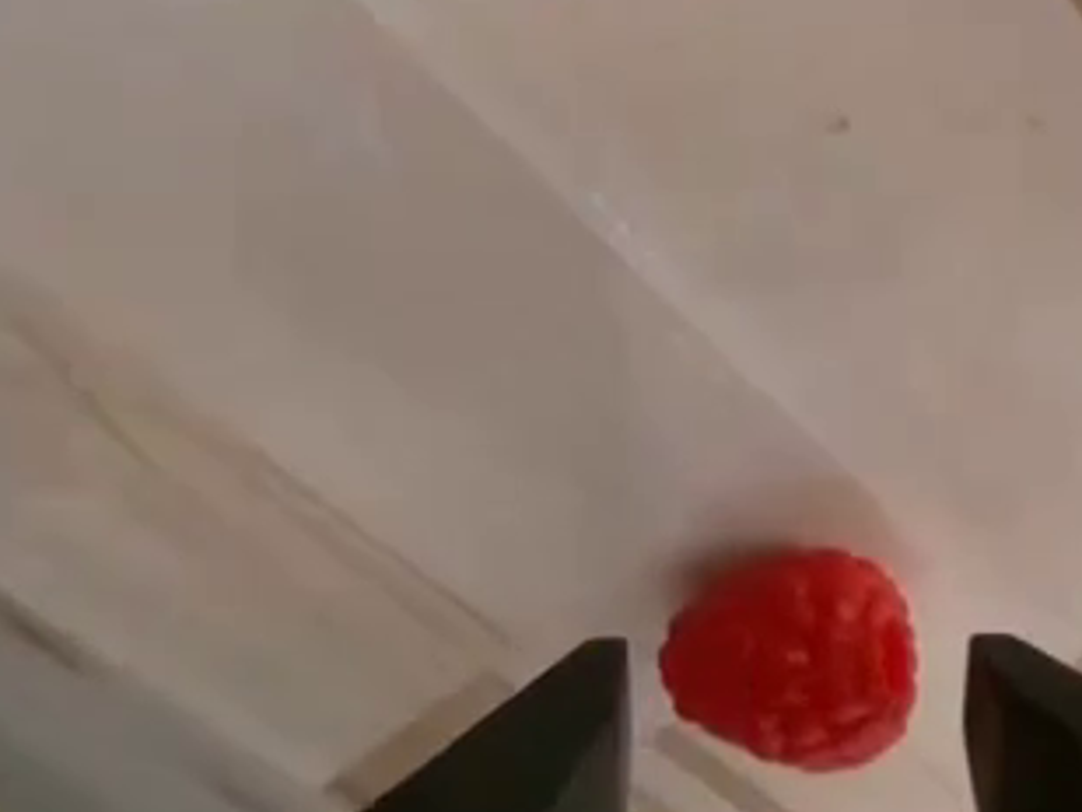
Prompt: For a two-finger grasp, how wide is the red raspberry in centimeters?
Response: 2.8cm

Prompt: Give the depth of the red raspberry relative to the camera. (Unit: centimeters)
Response: 11.6cm

